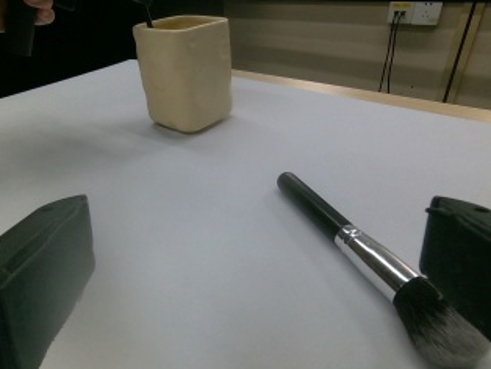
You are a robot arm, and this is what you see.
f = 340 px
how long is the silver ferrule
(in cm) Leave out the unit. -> 4.8
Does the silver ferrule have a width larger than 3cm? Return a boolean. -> false
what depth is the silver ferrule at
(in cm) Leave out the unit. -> 18.5
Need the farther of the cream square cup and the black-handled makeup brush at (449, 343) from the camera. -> cream square cup
